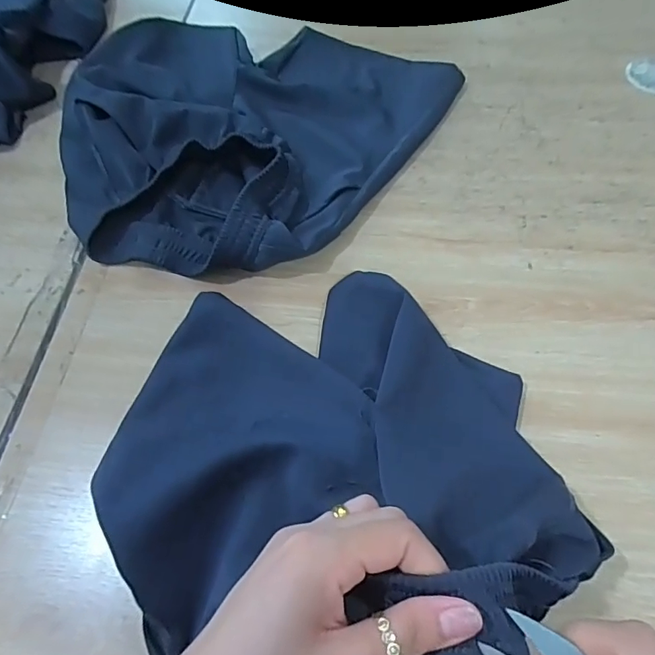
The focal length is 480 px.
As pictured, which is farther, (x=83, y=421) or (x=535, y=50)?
(x=535, y=50)

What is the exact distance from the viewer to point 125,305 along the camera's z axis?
1.445 ft

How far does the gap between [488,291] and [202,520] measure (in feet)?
0.981

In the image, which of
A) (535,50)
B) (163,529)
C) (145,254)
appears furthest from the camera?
(535,50)

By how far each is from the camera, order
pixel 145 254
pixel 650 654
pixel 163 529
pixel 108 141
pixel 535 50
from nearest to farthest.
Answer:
pixel 650 654 < pixel 163 529 < pixel 145 254 < pixel 108 141 < pixel 535 50

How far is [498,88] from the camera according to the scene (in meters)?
0.557

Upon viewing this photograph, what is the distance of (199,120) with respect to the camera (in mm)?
500

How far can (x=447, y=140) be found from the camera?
0.517 metres

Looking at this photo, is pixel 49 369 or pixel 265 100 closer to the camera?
pixel 49 369

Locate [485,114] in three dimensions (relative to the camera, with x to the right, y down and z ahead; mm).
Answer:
(178, -240, 537)

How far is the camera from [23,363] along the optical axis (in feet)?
1.348

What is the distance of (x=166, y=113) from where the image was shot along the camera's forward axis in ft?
1.645

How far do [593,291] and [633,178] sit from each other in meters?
0.155

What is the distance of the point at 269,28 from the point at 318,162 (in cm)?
28.9

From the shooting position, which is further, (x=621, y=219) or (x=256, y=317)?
(x=621, y=219)

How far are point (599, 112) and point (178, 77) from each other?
0.482 m

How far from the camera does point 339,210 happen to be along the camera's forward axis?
44.8cm

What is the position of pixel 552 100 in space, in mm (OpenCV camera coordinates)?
(259, -261, 546)

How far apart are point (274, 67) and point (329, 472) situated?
504 millimetres

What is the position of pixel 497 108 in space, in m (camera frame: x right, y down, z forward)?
(0.194, -0.250, 0.542)

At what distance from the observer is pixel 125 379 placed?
41.8 centimetres

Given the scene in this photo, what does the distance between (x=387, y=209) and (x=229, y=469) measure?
29.3 cm

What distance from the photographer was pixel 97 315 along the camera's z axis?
43.2 centimetres
